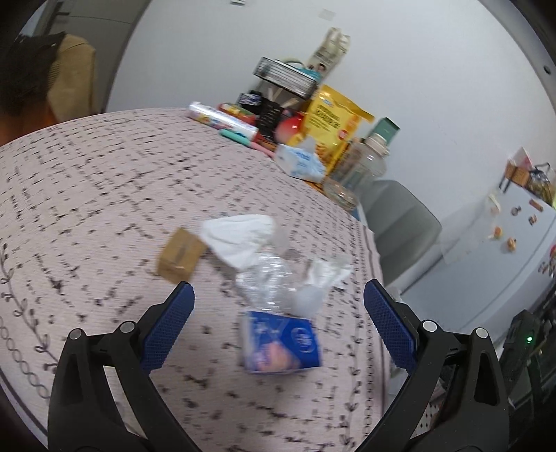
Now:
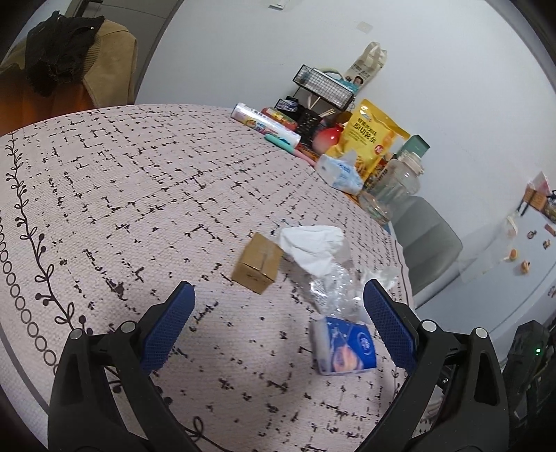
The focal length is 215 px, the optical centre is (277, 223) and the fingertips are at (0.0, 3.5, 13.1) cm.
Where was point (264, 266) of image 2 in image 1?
[180, 260]
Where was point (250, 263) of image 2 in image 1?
[166, 258]
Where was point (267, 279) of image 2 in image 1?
[183, 272]
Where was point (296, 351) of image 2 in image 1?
[221, 347]
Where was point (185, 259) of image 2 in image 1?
[115, 257]
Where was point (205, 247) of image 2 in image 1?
[134, 245]
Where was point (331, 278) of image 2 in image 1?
[263, 269]
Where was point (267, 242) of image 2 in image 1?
[187, 236]
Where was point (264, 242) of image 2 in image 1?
[184, 236]
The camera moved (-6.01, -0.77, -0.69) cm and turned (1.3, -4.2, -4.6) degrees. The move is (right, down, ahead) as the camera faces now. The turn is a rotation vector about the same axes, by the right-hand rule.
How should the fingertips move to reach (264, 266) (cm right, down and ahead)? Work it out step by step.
In image 1: (180, 260)
Lens distortion: too large to triangulate
Depth ≈ 17.8 cm
Right of the camera = (x - centre x) · depth / focal length = (264 - 277) · 17.8 / 215 = -1.1 cm
Down from the camera = (y - centre y) · depth / focal length = (266 - 223) · 17.8 / 215 = 3.6 cm
From the fingertips = (right, down, depth) - fingertips = (-1.1, 3.6, 17.8) - (0.0, 3.5, 13.1) = (-1.1, 0.1, 4.7) cm
Between the fingers? no
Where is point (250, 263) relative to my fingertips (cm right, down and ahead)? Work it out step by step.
In image 1: (166, 258)
Lens distortion: too large to triangulate
Depth ≈ 17.2 cm
Right of the camera = (x - centre x) · depth / focal length = (250 - 277) · 17.2 / 215 = -2.2 cm
Down from the camera = (y - centre y) · depth / focal length = (263 - 223) · 17.2 / 215 = 3.2 cm
From the fingertips = (right, down, depth) - fingertips = (-2.2, 3.2, 17.2) - (0.0, 3.5, 13.1) = (-2.2, -0.3, 4.1) cm
Between the fingers? no
